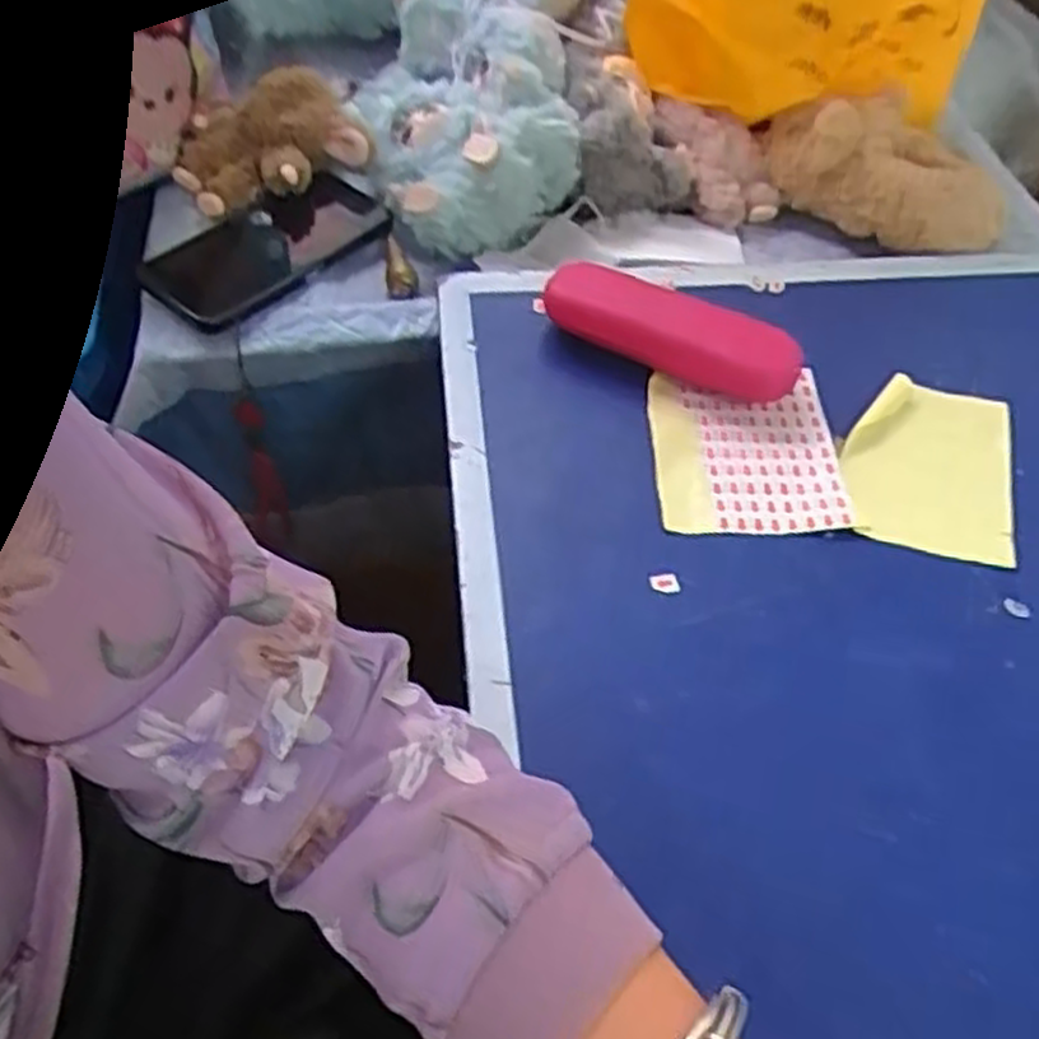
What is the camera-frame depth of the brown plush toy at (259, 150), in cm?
64.7
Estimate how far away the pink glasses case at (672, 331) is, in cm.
55.7
